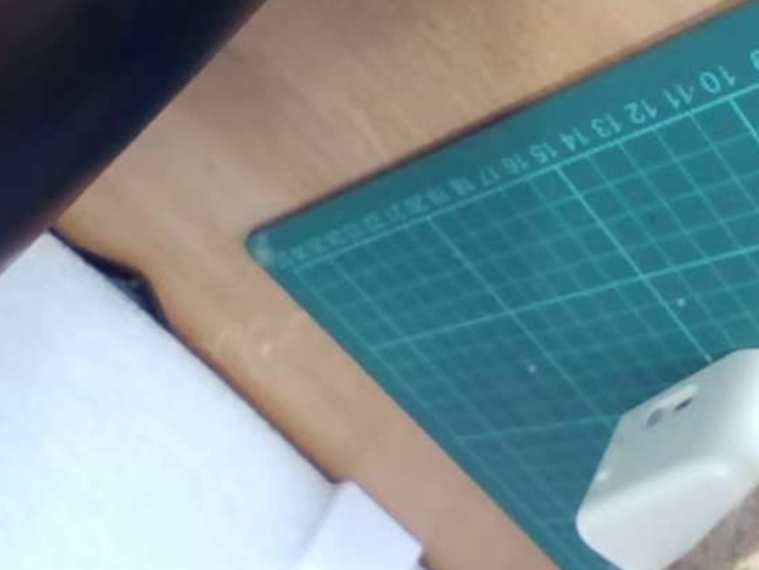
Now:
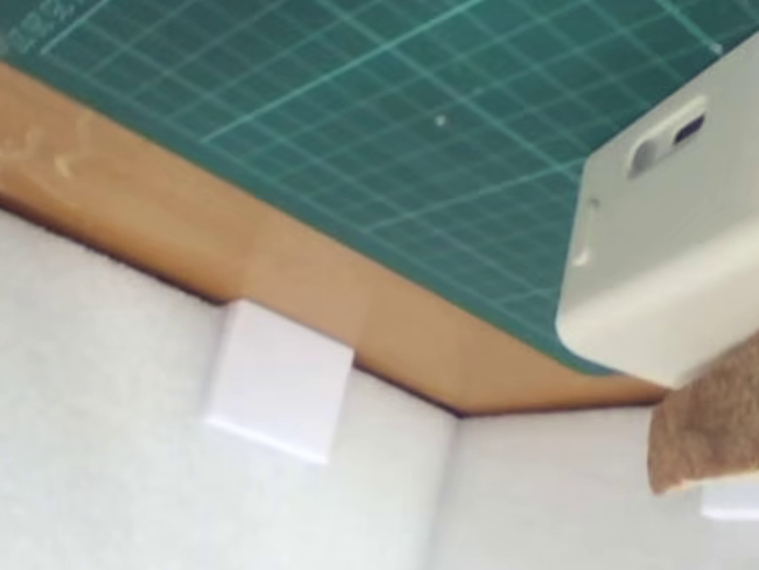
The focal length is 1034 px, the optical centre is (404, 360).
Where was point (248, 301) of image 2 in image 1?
[355, 484]
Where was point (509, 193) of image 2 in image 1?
[567, 432]
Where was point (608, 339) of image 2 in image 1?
[606, 530]
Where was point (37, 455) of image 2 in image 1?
[176, 549]
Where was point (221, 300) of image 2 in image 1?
[336, 478]
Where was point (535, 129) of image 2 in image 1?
[591, 387]
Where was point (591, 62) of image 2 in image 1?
[632, 351]
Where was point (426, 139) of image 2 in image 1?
[519, 379]
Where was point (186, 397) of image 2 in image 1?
[290, 543]
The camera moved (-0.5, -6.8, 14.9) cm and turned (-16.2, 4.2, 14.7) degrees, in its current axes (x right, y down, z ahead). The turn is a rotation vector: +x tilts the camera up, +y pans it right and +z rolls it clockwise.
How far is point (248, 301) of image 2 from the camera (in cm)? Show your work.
Same point in image 1: (355, 484)
Lens distortion: small
Corrected for the turn = (355, 484) rotated by (16.2, -4.2, -14.7) degrees = (274, 211)
Shift in y = 211 - 301 = -90 px
Pixels from centre = 211 - 360 = -149 px
Depth = (focal length * move down - pixels from centre * move ahead) / shift = (1034 * (-6.8) - (-149) * 14.9) / (-90) = (-7031.2 - (-2220.1)) / (-90) = -4811.1 / (-90) = 53.5 cm
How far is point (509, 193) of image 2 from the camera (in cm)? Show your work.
Same point in image 1: (567, 432)
Lens distortion: small
Corrected for the turn = (567, 432) rotated by (16.2, -4.2, -14.7) degrees = (469, 105)
Shift in y = 105 - 193 = -88 px
Pixels from centre = 105 - 360 = -255 px
Depth = (focal length * move down - pixels from centre * move ahead) / shift = (1034 * (-6.8) - (-255) * 14.9) / (-88) = (-7031.2 - (-3799.5)) / (-88) = -3231.7 / (-88) = 36.7 cm
